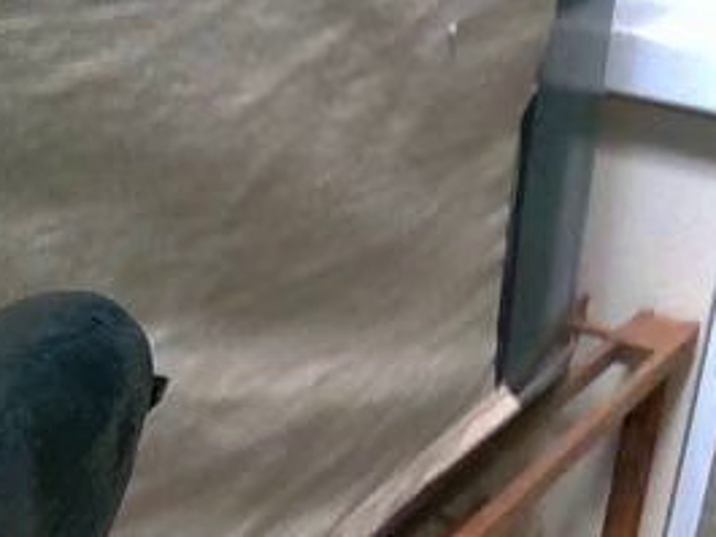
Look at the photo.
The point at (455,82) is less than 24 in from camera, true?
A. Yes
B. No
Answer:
A
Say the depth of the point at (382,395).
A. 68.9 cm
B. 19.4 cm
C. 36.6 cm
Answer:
C
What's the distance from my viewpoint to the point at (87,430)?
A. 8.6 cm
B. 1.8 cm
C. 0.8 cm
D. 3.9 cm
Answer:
A
